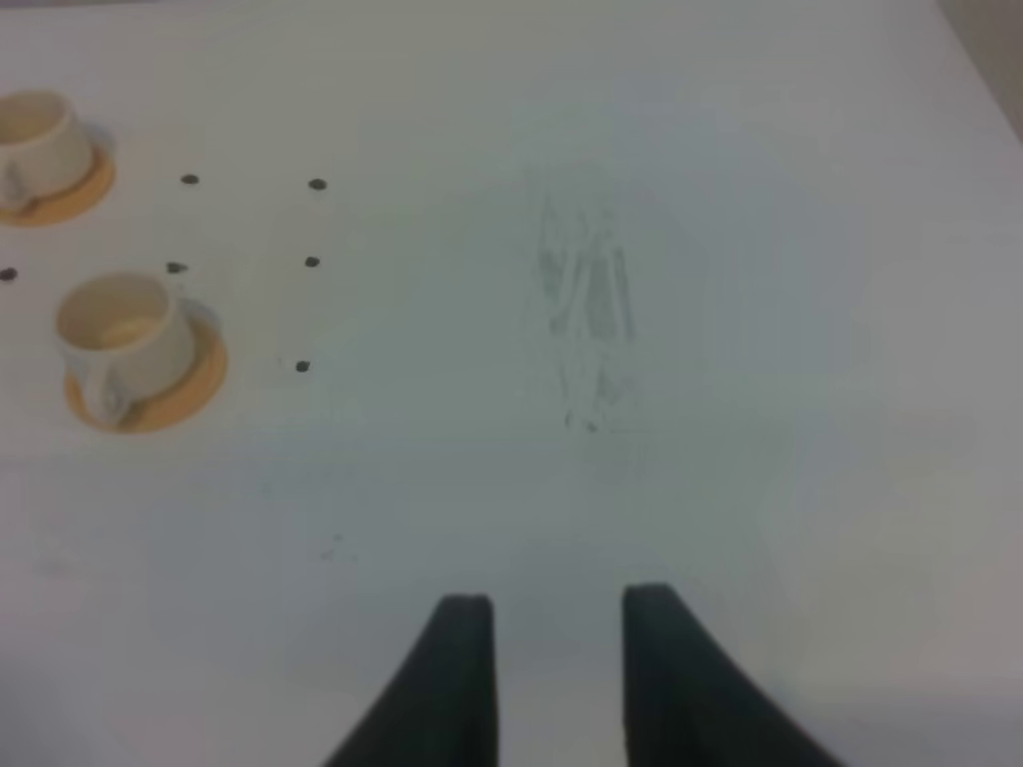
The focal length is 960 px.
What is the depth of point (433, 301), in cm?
48.9
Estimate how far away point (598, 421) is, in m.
0.439
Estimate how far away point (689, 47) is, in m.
0.626
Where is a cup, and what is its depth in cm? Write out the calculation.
Position in the image: (43, 143)
Endpoints: (47, 91), (47, 195)
Span in the image = 195 - 91 = 104 px
Physical span ≈ 6.0 cm
Depth = focal length × physical span / span in the image = 960 × 6.0 / 104 = 55.4 cm
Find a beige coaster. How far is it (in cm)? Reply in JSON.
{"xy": [179, 403], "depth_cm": 44.6}
